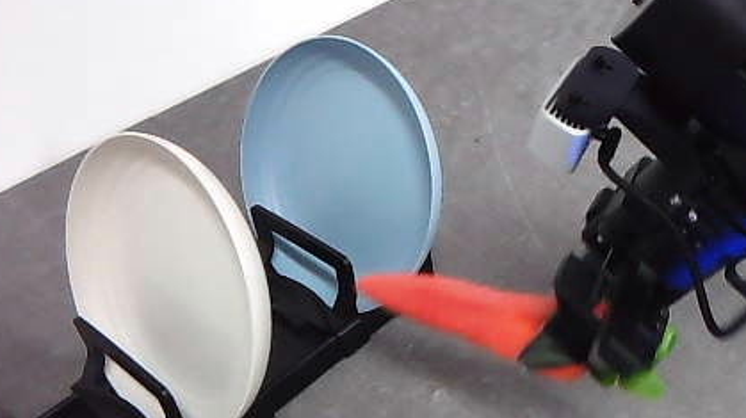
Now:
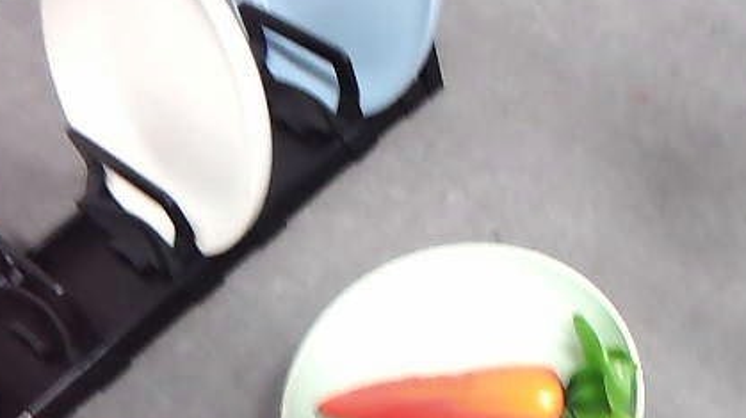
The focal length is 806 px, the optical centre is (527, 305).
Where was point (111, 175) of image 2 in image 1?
[110, 363]
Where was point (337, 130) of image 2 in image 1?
[332, 327]
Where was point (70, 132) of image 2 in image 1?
[76, 318]
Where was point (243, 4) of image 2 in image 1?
[255, 208]
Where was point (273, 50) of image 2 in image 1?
[279, 250]
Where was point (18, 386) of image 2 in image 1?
out of view
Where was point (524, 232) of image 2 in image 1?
out of view
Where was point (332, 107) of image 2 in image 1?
[329, 305]
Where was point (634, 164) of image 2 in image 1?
hidden
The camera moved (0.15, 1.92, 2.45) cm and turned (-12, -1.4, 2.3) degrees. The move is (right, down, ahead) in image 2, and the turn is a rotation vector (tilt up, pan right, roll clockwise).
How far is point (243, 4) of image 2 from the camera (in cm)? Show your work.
Same point in image 1: (255, 208)
Lens distortion: small
With the camera's turn undone = (255, 208) rotated by (12, 1.4, -2.3) degrees = (257, 43)
Disparity in y = 43 - 4 = 39 px
Pixels from centre = 43 - 305 = -262 px
Depth = (focal length * move down - pixels from centre * move ahead) / disparity = (806 * 1.92 - (-262) * 2.45) / 39 = (1547.52 - (-641.9)) / 39 = 2189.42 / 39 = 56.1 cm
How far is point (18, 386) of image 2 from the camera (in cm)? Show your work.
Same point in image 1: out of view, so can't triangulate
Estimated depth ≈ 47.8 cm
